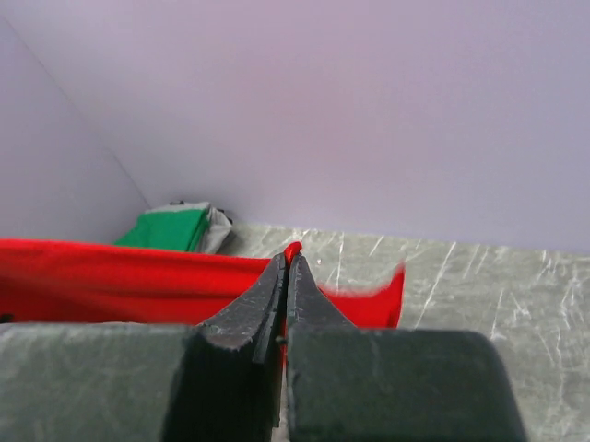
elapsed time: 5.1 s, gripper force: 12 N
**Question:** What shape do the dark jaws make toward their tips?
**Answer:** They taper to a narrow point.

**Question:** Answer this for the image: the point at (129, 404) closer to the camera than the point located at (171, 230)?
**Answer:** yes

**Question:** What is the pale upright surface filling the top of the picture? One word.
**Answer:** Wall

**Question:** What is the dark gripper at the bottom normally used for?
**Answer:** grasping and holding objects

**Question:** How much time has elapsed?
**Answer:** 5.1 s

